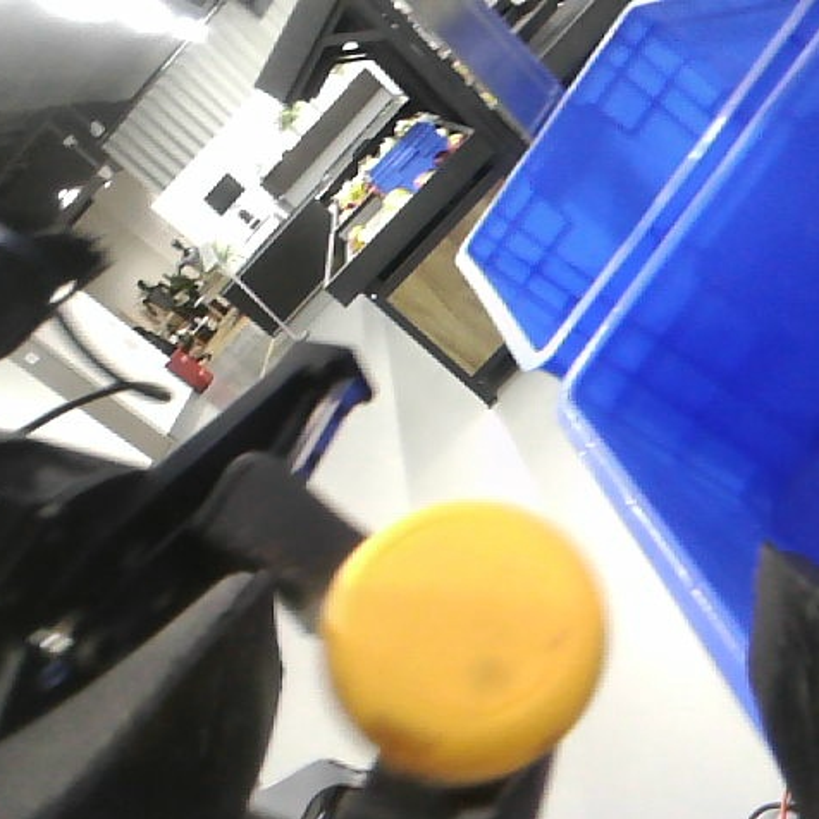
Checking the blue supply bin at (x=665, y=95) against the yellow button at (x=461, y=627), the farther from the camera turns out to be the blue supply bin.
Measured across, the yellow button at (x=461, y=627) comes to 3.6cm.
